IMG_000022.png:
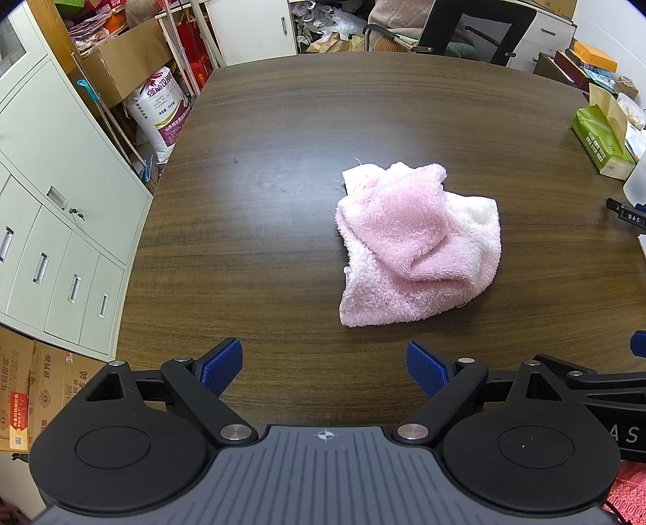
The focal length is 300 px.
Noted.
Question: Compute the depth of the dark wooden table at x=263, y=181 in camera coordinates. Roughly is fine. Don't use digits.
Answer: Fifteen inches

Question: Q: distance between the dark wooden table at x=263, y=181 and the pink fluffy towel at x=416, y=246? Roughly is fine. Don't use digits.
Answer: Nine inches

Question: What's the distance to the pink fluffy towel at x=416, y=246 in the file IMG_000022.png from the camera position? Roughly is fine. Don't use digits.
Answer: Eleven inches

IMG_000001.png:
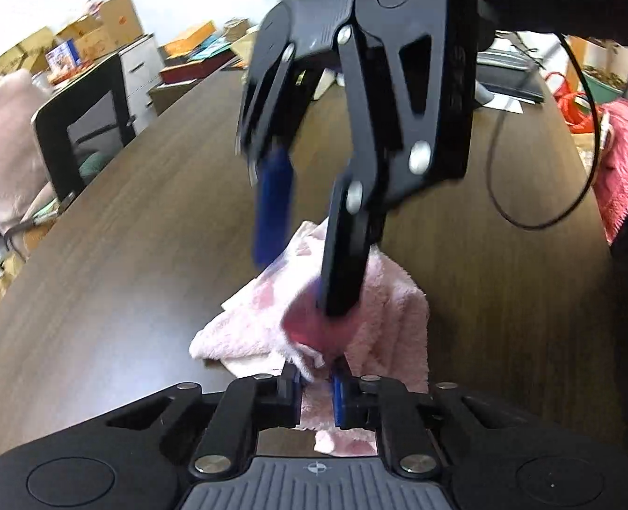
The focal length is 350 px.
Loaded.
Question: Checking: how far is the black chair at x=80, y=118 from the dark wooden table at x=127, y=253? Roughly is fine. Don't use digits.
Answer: Twenty-seven inches

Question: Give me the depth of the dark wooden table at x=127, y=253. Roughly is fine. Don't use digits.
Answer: Fifteen inches

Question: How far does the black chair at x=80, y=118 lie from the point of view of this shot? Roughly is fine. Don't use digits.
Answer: Twenty-nine inches

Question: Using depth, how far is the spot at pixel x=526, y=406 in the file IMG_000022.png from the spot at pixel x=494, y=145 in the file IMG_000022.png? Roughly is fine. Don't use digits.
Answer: Eighteen inches

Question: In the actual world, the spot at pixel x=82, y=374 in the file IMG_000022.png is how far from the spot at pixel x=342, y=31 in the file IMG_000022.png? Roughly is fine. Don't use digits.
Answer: Seventy-eight inches

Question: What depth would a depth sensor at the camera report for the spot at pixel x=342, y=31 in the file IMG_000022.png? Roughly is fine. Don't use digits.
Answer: Forty-seven inches

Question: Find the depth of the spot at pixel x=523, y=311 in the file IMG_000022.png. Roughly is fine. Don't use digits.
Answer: Eleven inches

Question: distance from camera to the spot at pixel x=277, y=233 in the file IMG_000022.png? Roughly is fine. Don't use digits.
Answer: Fourteen inches

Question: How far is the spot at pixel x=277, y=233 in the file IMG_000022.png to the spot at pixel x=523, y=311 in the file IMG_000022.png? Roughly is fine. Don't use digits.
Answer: Twelve inches

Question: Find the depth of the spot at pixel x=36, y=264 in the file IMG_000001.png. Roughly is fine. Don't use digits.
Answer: Sixteen inches

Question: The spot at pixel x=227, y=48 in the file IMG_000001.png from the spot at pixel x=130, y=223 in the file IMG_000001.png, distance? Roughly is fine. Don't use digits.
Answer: Fifty inches

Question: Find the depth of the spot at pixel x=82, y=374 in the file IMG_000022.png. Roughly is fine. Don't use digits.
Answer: Thirty-three inches

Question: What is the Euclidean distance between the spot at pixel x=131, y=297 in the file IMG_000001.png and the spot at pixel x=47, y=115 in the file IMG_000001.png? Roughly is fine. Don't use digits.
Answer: Twenty-five inches

